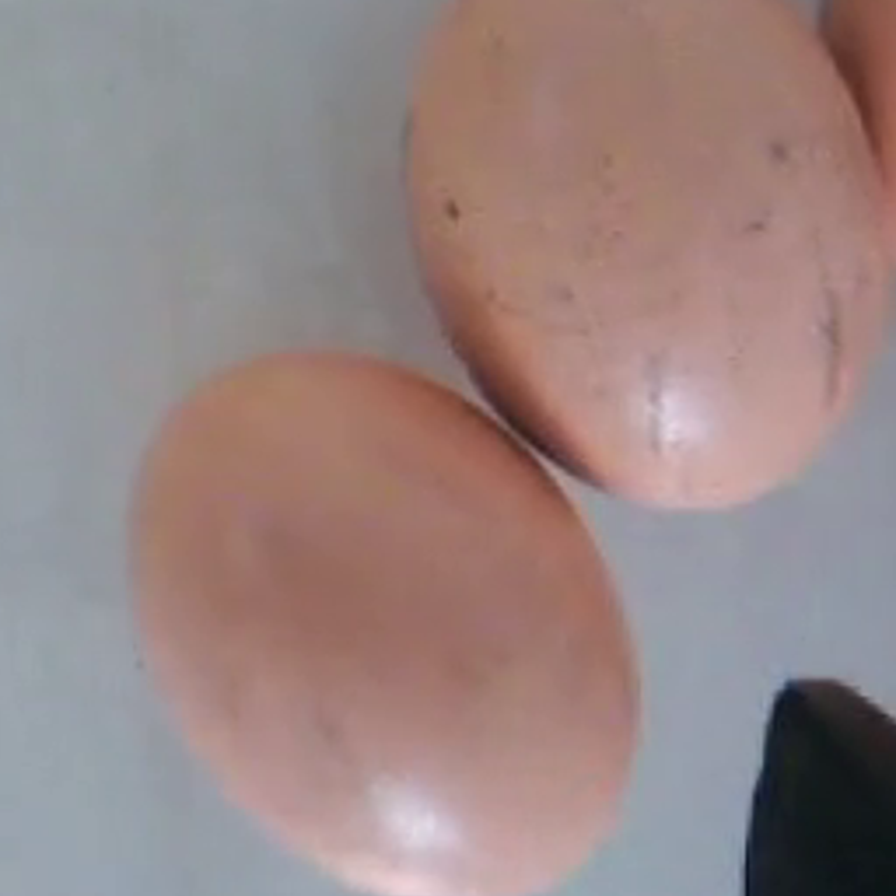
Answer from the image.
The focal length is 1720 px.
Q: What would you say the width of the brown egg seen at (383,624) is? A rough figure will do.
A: I'd say 0.04 m.
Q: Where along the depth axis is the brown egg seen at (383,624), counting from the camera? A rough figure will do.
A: I'd say 0.15 m.
